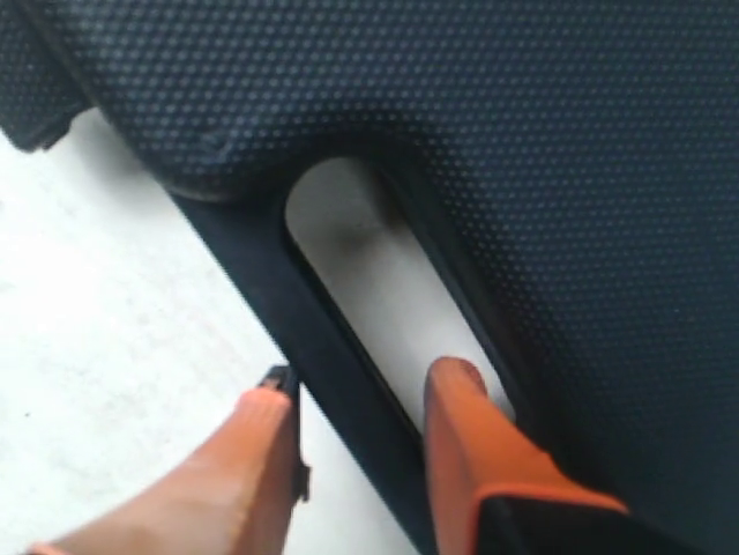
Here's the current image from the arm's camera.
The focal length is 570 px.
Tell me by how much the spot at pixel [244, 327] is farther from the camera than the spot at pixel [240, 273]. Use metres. 0.053
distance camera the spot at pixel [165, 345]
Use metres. 0.148
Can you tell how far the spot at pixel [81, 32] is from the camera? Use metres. 0.088
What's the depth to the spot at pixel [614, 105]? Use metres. 0.106
